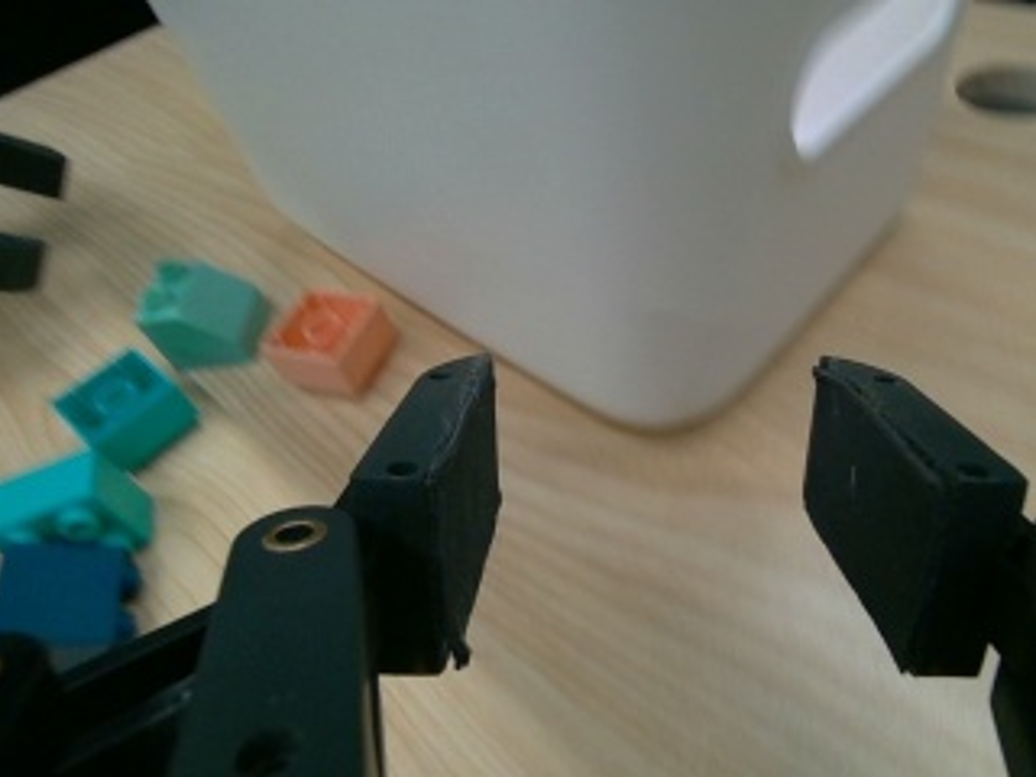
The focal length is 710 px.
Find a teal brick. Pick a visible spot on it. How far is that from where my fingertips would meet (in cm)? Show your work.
Where the fingertips would meet: pixel (653, 429), depth: about 11.2 cm
Teal brick: pixel (72, 500), depth: about 20.1 cm
Ahead = object depth - fingertip depth = 20.1 - 11.2 = 8.9 cm
Right of the fingertips: about -16.0 cm
Down from the fingertips: about 2.6 cm
Distance = sqrt(ahead^2 + right^2 + down^2) = sqrt(8.9^2 + (-16.0)^2 + 2.6^2) = 18.5 cm
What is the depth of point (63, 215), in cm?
36.4
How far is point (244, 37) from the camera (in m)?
0.20
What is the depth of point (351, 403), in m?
0.25
